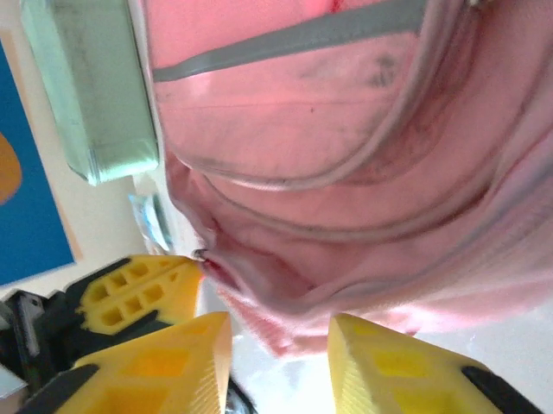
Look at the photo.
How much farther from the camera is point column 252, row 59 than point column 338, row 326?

by 0.067 metres

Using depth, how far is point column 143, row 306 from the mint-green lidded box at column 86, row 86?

It's about 0.325 metres.

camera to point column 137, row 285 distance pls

Estimated at 0.194 metres.

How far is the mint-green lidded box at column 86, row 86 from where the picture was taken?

The camera is 0.396 metres from the mint-green lidded box at column 86, row 86.

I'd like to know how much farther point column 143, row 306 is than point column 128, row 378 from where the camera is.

Roughly 0.125 metres farther from the camera.

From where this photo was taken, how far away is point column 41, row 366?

About 0.169 metres from the camera.

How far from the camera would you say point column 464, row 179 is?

Close to 0.092 metres.

